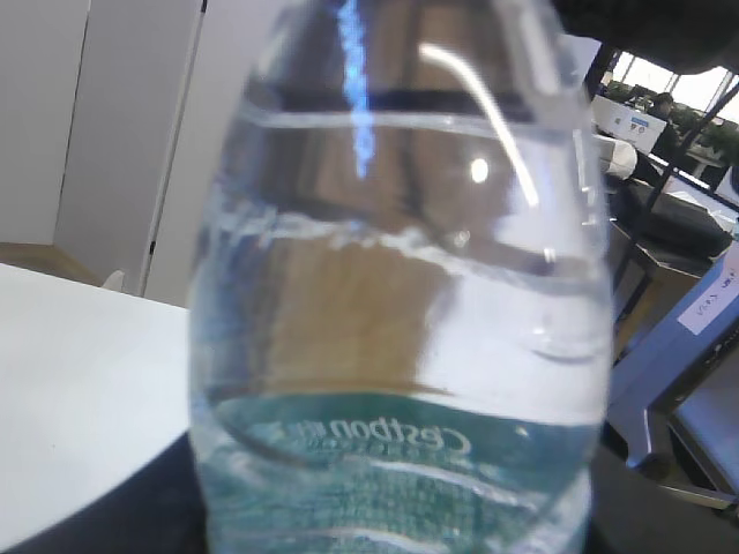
Operator: What's the length of the vector from the spot at 162,179 to the spot at 82,87 in m? Leave out the unit.
Robot: 0.39
Operator: Between the spot at 709,234 and the spot at 177,342, how far is it in m? Leave out the unit.
Robot: 1.43
Operator: i need the depth for the spot at 82,87
(in m) Leave out the unit.
Robot: 1.68
Operator: 0.9 meters — is the spot at 674,222 closer than that to the camera?
Robot: No
Operator: Quick one: depth of the spot at 177,342 in m? Leave out the unit.
Robot: 0.64
